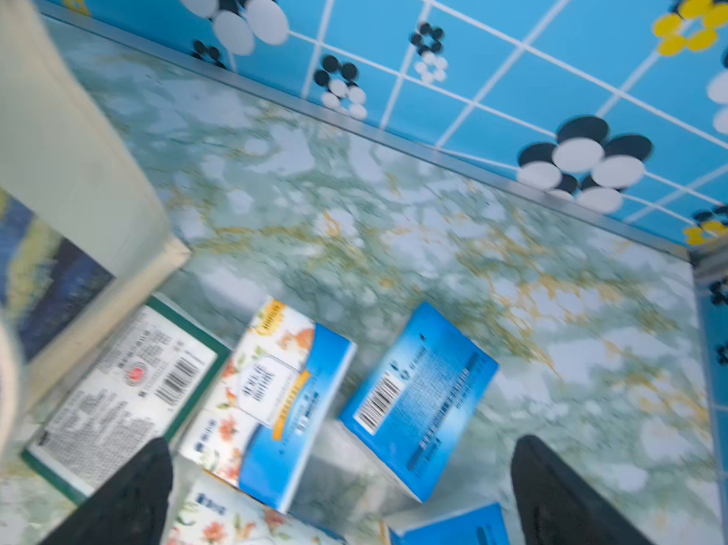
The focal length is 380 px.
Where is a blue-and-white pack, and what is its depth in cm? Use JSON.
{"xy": [409, 413], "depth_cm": 32.7}
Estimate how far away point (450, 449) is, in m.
0.326
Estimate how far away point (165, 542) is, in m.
0.267
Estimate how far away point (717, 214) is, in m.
0.513
